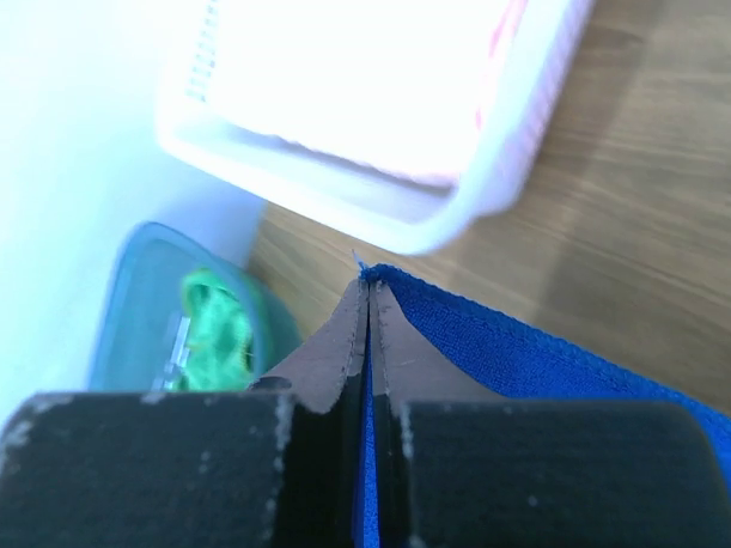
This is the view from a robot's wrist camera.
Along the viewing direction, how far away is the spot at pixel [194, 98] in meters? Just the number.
0.424
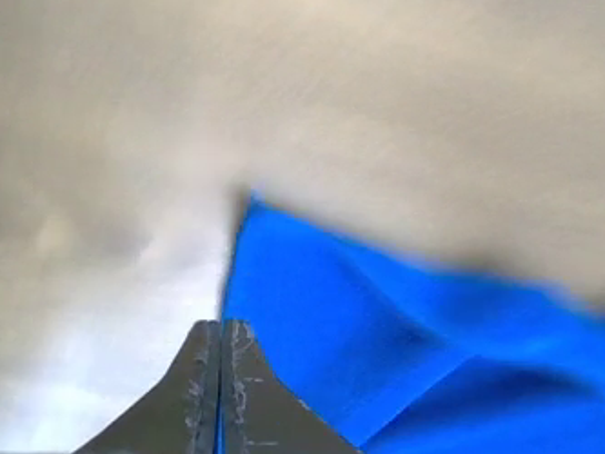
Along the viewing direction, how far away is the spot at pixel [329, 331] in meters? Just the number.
0.290
